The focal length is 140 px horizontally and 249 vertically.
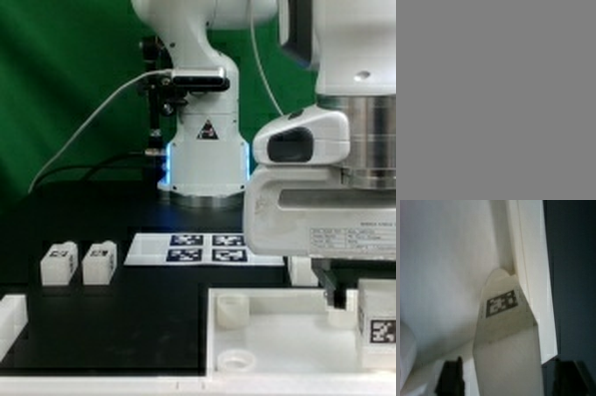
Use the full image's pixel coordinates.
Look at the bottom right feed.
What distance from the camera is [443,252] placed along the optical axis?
14.1cm

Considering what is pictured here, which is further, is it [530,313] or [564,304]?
[564,304]

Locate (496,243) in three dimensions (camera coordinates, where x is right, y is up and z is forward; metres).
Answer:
(-0.003, 0.031, 0.143)

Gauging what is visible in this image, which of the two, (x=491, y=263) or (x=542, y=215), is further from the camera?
(x=491, y=263)

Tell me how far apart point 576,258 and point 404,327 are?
0.19m

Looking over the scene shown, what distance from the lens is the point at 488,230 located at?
0.14m

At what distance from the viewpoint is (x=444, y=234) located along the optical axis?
13.9 cm

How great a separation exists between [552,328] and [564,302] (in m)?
0.04

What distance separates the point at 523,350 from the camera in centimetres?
6.5

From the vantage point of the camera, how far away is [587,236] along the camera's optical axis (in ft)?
0.50

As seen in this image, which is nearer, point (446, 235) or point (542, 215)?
point (542, 215)

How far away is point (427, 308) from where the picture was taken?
148mm

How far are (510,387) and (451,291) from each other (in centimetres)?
10.2

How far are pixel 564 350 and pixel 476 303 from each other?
0.369 feet

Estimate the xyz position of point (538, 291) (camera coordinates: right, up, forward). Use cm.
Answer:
(3.6, 0.3, 12.7)

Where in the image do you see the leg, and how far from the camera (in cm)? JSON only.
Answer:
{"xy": [503, 331], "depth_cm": 6.7}

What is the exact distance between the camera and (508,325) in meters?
0.07

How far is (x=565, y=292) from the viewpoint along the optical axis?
15.9cm
